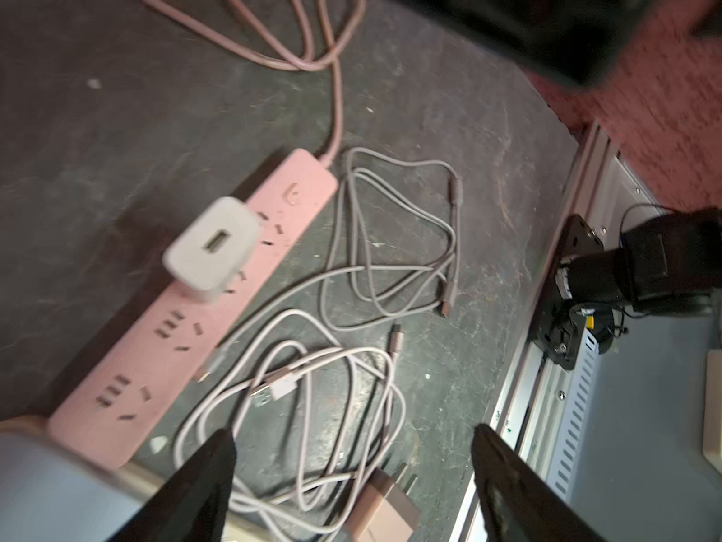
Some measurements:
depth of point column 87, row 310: 18.9 cm.
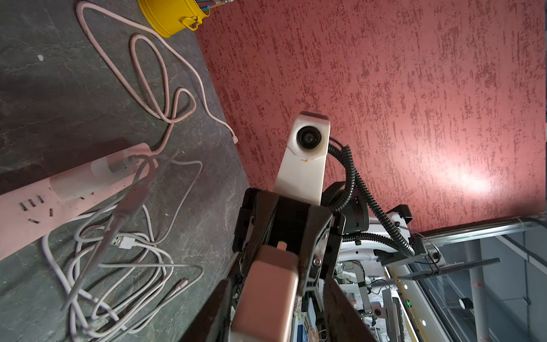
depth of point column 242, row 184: 69.8 cm.
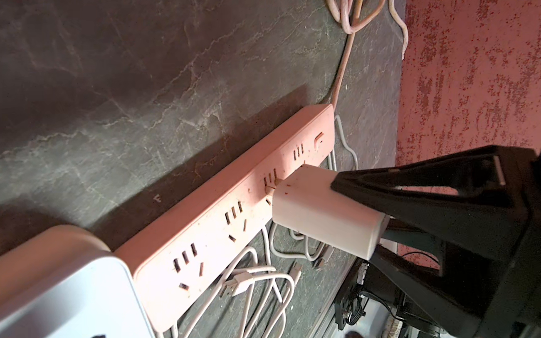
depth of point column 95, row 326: 9.9 cm.
